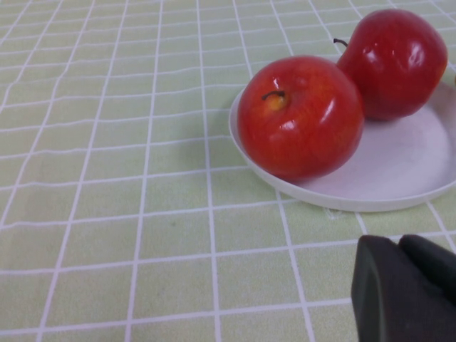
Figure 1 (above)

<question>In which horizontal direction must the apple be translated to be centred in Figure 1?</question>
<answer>Left</answer>
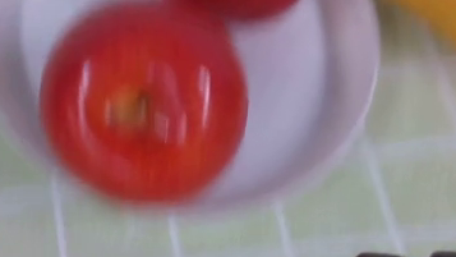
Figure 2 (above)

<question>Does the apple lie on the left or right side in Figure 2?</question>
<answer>Left</answer>
